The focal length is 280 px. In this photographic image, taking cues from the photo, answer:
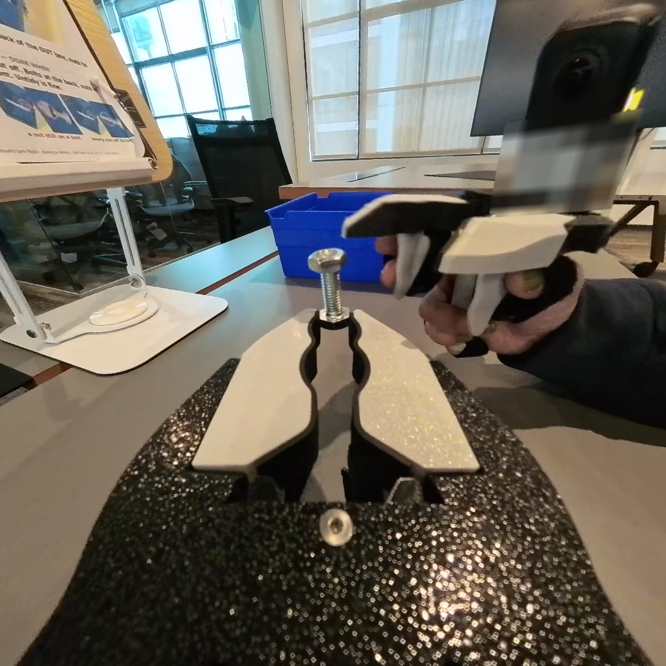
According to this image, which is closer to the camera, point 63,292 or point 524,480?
point 524,480

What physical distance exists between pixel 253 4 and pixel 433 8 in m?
1.98

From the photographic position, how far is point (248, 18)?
10.459 ft

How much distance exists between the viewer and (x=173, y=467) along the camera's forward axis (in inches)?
2.47

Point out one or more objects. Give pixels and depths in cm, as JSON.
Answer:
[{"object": "grey table", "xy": [108, 414], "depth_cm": 22.4}, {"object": "white stand", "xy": [119, 310], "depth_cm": 35.6}, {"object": "nut", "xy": [333, 317], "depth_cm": 12.3}]

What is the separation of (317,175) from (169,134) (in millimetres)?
2632

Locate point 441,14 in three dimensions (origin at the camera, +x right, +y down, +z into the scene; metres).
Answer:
(1.106, -3.239, 2.841)

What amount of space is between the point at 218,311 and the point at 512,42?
278.1 centimetres

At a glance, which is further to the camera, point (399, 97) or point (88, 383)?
point (399, 97)

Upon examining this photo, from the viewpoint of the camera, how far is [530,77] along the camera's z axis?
6.254ft

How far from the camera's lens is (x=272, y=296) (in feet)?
1.32

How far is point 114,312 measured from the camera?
35.2cm

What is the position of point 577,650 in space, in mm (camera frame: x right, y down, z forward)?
(33, 43, 38)

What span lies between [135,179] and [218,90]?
16.479 ft

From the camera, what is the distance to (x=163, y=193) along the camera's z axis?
3.04 m

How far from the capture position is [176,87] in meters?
4.14

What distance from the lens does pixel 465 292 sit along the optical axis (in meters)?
0.17

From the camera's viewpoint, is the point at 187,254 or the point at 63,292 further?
the point at 187,254
